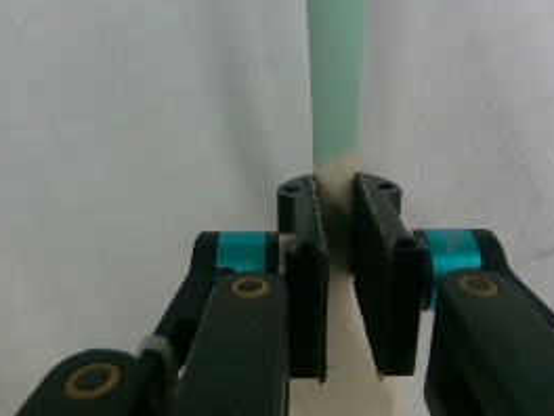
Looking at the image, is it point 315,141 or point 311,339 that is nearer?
point 311,339

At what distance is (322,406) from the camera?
0.338 ft

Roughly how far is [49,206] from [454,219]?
0.379 ft

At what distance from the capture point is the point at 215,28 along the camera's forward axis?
12.6 centimetres

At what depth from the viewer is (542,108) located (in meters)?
0.121

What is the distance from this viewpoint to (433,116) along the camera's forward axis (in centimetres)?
12.3

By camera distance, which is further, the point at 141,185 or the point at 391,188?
the point at 141,185

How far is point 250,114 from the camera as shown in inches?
5.01

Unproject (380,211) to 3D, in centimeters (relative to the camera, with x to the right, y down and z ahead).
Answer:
(1.9, 0.1, 8.4)

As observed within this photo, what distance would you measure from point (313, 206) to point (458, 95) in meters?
0.063

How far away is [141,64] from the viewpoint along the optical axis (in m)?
0.128

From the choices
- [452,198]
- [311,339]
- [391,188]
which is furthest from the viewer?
[452,198]

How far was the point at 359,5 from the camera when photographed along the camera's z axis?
0.094 metres

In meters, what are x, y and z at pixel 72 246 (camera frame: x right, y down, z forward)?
(-0.059, 0.011, 0.134)

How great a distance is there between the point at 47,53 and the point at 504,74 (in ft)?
0.420

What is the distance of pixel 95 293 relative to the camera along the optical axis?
135 millimetres

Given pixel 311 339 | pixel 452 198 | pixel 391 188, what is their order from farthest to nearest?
pixel 452 198 → pixel 391 188 → pixel 311 339

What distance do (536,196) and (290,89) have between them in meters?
0.074

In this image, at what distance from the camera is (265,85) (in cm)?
12.6

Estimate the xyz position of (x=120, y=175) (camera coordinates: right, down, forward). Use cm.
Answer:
(-4.5, -0.9, 13.1)

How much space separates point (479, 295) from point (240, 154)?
0.080 m

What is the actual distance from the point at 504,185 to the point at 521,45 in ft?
0.126
